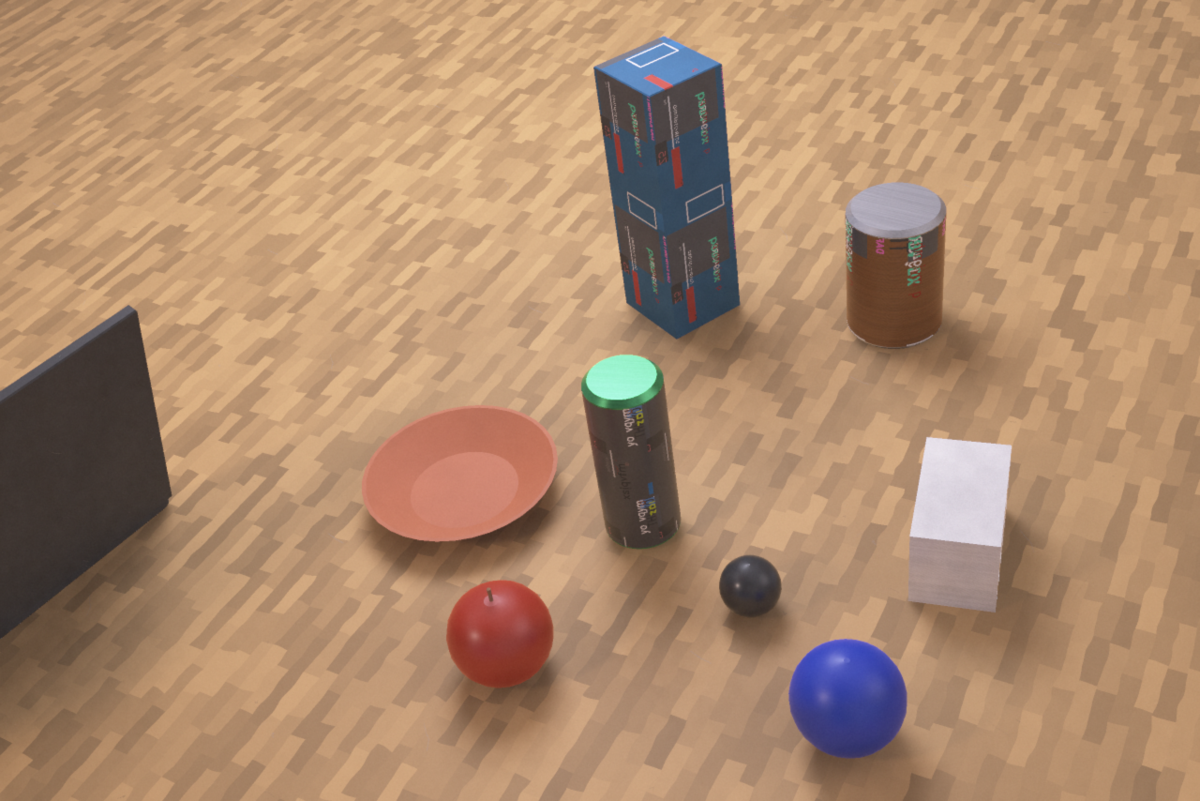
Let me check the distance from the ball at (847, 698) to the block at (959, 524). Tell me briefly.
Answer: It comes to 150 mm.
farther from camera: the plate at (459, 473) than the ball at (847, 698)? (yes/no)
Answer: yes
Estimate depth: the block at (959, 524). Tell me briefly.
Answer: The block at (959, 524) sits about 846 mm away.
